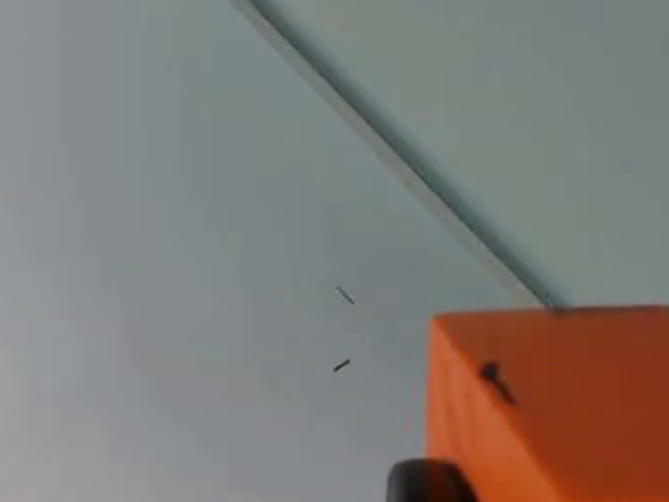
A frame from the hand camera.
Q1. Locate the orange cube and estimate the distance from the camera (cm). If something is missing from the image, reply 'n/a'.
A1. [649, 437], 9.2 cm

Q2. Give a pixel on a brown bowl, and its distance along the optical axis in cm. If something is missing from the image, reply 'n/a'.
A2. n/a

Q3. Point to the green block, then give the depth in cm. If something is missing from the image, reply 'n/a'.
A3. n/a

